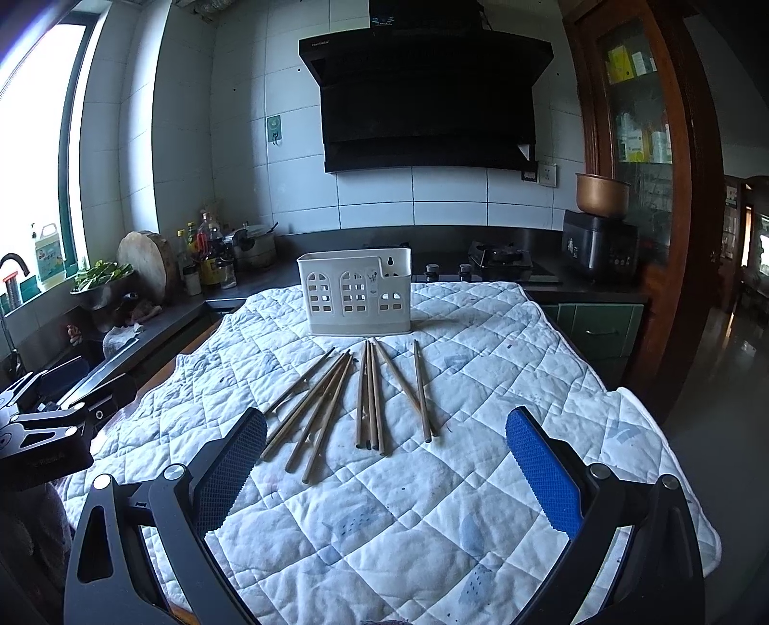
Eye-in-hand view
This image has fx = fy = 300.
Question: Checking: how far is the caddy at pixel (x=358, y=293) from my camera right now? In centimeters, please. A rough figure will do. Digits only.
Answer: 50

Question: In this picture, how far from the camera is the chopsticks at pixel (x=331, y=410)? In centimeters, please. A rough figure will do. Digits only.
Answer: 34

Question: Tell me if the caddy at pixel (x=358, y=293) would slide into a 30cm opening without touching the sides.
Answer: Yes.

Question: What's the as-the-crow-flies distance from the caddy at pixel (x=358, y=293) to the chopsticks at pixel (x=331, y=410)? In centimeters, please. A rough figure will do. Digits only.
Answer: 22

